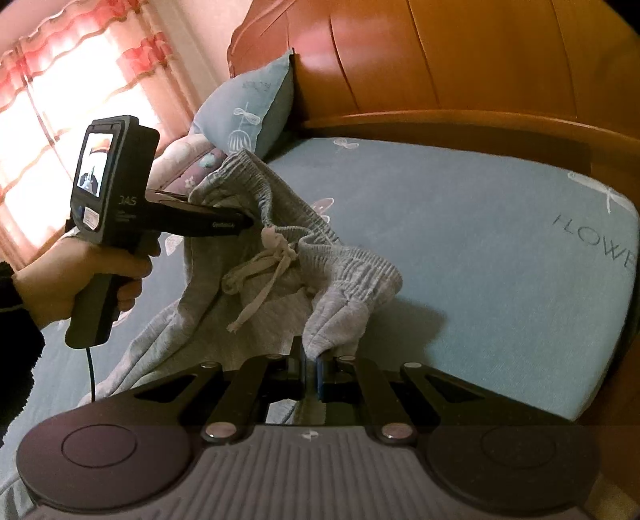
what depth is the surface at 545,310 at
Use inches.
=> 6.9 in
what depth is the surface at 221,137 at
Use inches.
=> 33.6 in
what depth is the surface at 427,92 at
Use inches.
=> 16.2 in
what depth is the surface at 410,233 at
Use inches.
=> 12.5 in
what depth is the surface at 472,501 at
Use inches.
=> 1.3 in
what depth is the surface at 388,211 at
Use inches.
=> 14.6 in
